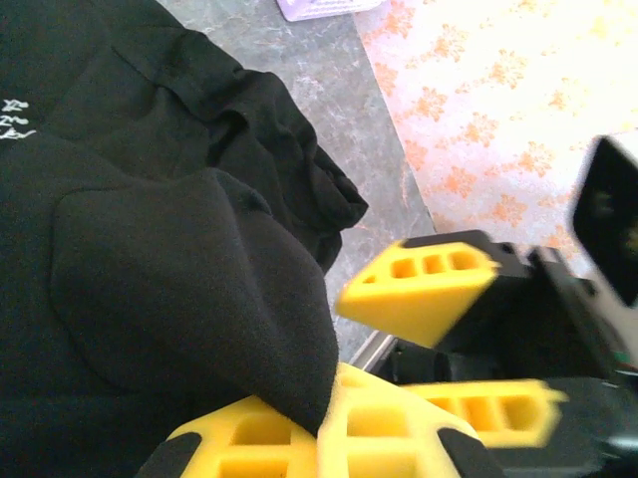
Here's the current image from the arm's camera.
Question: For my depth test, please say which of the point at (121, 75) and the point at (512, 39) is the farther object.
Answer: the point at (512, 39)

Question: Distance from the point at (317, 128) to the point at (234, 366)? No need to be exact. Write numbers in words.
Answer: forty-three centimetres

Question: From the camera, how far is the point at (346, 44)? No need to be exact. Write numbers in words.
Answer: fifty-six centimetres

